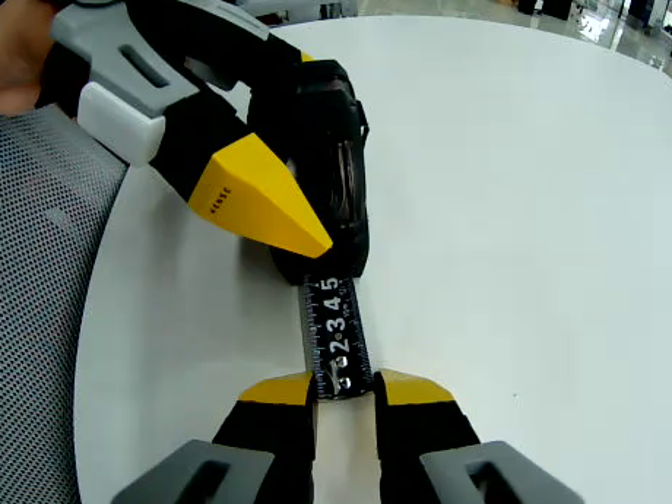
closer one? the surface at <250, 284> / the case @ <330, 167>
case @ <330, 167>
